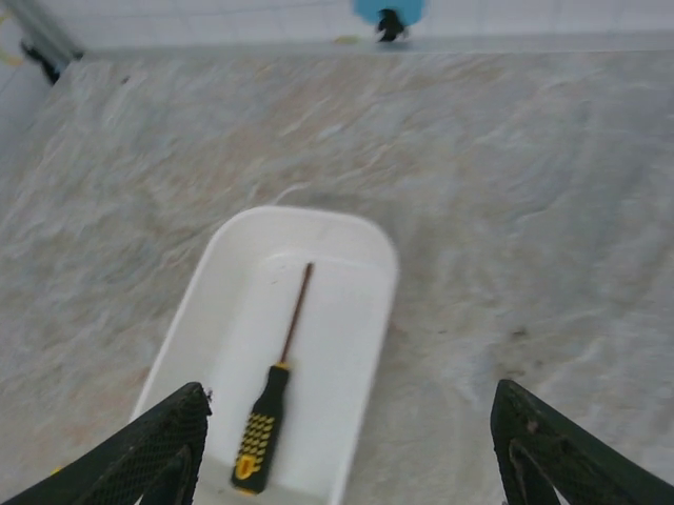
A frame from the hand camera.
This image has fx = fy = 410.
**Guess how far point [630, 94] is from the lens. Give it in cm. Tell me briefly.**
Somewhere near 38.7cm.

**Answer this for the image: point [39, 39] closer to the camera than point [425, 375]? Yes or no?**
No

**From the camera's point of view, which is nearer: point [590, 368] or point [431, 196]? Tell me briefly.**
point [590, 368]

**Depth of point [617, 444] from the viewer (cm)? Tell me briefly.**
27.0cm from the camera.

**Estimate how far from the lens point [326, 268] is. Give it in cm. Tell me briefly.**
38.2cm, roughly.

